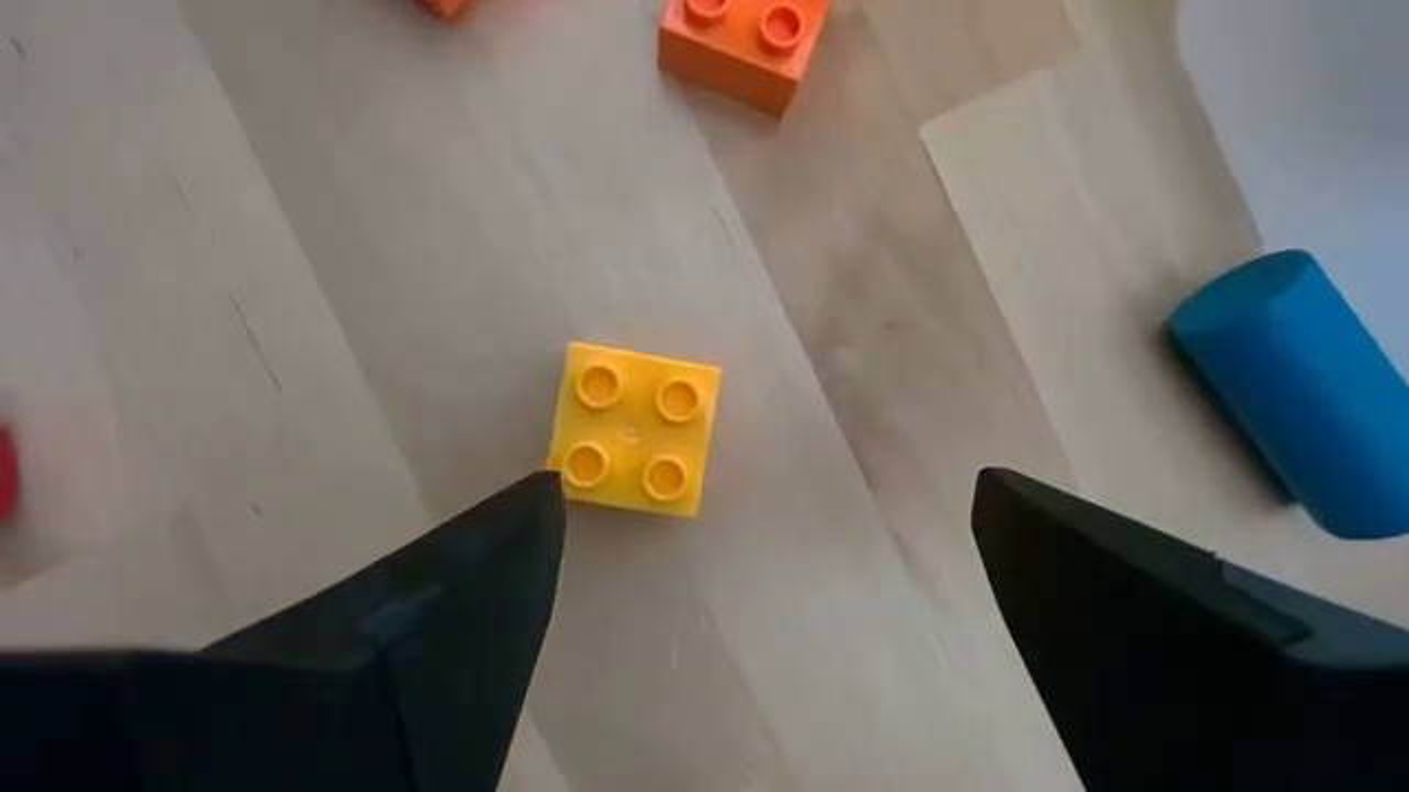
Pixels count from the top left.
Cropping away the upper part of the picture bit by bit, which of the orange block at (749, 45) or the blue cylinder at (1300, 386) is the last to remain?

The blue cylinder

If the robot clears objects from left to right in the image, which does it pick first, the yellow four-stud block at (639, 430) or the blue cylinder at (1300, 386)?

The yellow four-stud block

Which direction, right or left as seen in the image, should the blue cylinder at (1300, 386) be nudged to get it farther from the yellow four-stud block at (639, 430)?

Right

